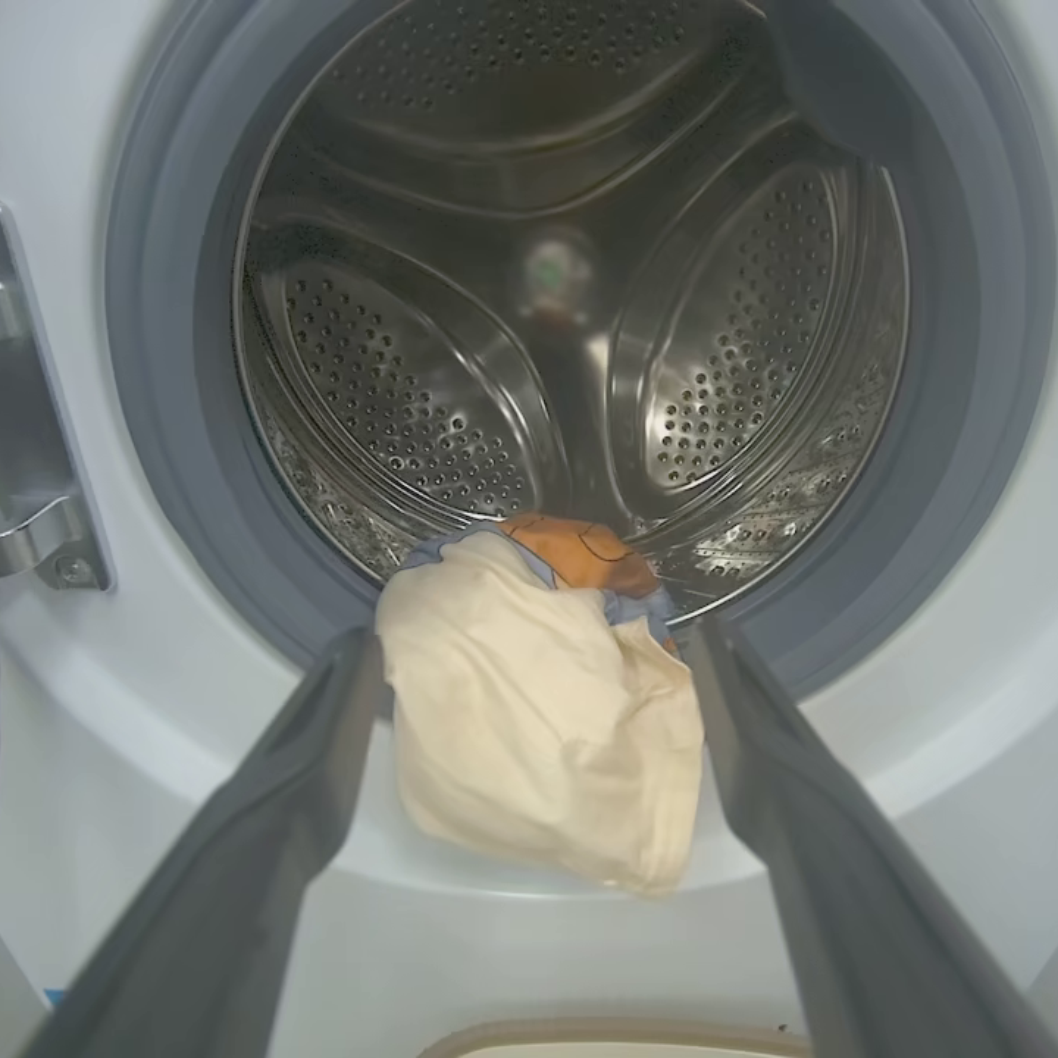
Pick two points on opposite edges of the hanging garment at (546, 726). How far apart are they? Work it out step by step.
Actual size ≈ 18.9 cm
Edge pixels: (518, 514), (566, 870)
Size in the image = √((566 - 518)² + (870 - 514)²) = 359 px
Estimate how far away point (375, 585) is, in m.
0.38
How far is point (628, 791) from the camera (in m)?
0.32
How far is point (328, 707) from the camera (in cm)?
8.7
